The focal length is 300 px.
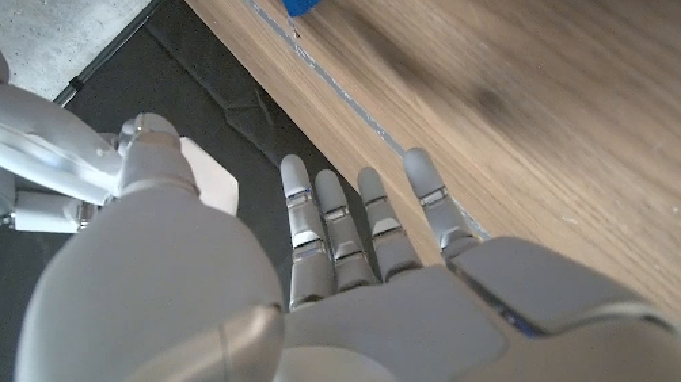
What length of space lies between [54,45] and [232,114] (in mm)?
490

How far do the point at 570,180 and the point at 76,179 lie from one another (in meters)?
0.249

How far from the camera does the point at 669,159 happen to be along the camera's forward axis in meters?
0.139

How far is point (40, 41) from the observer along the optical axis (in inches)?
26.28

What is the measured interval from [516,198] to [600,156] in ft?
0.242

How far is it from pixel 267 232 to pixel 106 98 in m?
0.521

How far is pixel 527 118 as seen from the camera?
0.180m

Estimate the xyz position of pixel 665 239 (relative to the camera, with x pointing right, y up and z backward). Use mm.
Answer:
(157, -22, -163)

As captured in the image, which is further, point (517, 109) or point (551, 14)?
point (517, 109)

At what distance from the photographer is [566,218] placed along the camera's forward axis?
20.7 centimetres

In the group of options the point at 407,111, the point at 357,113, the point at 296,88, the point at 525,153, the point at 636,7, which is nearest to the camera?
the point at 636,7

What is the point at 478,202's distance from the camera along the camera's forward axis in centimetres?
27.5

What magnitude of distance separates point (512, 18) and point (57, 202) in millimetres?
256

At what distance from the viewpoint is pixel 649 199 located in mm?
156

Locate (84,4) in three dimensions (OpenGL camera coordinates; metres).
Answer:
(-0.612, 0.409, -0.693)

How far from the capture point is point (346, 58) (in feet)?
0.959

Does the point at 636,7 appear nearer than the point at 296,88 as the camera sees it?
Yes

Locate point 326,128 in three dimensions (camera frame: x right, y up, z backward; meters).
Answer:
(-0.025, 0.089, -0.478)

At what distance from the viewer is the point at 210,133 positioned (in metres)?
0.647

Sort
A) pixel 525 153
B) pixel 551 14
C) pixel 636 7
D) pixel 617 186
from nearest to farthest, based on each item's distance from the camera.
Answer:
pixel 636 7 < pixel 551 14 < pixel 617 186 < pixel 525 153

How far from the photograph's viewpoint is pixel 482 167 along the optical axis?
23.9 centimetres

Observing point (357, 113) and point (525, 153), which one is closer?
point (525, 153)

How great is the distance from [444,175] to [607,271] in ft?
0.417
